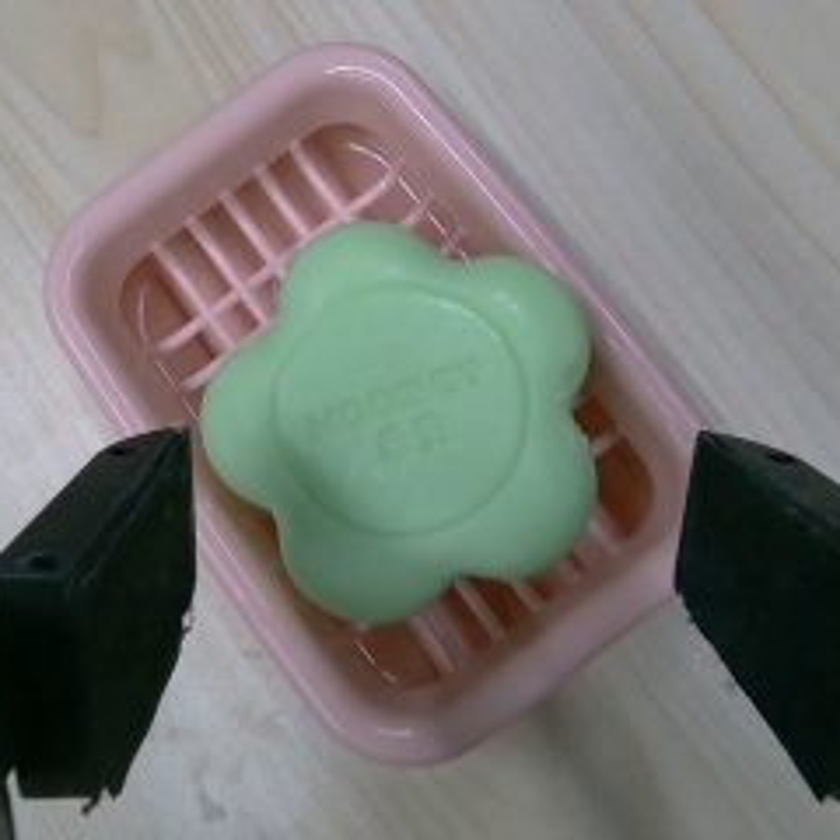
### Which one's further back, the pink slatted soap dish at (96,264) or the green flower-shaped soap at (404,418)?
Between the pink slatted soap dish at (96,264) and the green flower-shaped soap at (404,418), the more distant from the lens is the pink slatted soap dish.

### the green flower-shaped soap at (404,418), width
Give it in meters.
In reality, the green flower-shaped soap at (404,418) is 0.062 m wide.

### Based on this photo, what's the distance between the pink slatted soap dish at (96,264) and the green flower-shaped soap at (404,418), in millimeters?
The pink slatted soap dish at (96,264) and the green flower-shaped soap at (404,418) are 72 mm apart.

